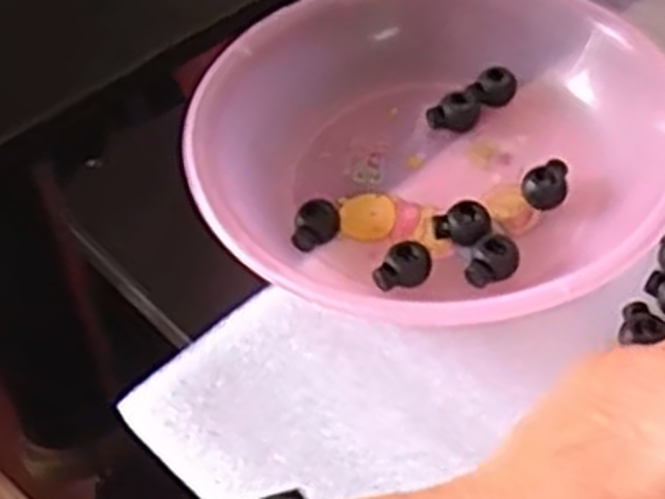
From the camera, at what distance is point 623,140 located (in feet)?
1.39

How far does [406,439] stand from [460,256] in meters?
0.08

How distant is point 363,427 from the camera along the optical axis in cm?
36.9

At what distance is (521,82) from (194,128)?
14.9 centimetres

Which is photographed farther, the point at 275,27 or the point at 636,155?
the point at 275,27

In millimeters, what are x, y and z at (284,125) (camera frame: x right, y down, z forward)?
(-20, -53, 463)

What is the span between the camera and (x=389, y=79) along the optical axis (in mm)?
478

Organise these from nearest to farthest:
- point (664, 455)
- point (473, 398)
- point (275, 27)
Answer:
point (664, 455) → point (473, 398) → point (275, 27)

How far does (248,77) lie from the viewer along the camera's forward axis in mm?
456

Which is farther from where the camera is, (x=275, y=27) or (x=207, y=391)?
(x=275, y=27)

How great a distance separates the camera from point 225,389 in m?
0.38

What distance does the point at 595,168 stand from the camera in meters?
0.43

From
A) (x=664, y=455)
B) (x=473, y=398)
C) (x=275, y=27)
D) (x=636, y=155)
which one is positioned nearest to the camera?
(x=664, y=455)

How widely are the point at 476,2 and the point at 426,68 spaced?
0.120 feet

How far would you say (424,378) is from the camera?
381 millimetres

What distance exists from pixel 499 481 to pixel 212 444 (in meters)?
0.12

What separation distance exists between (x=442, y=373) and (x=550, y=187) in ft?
0.30

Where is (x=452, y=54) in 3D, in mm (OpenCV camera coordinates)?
(53, -87, 480)

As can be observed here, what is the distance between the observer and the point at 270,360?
0.39 metres

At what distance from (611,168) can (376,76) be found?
0.368ft

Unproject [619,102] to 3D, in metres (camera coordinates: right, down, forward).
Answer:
(0.111, -0.057, 0.417)

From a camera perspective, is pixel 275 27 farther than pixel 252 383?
Yes

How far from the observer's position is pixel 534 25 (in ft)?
1.57
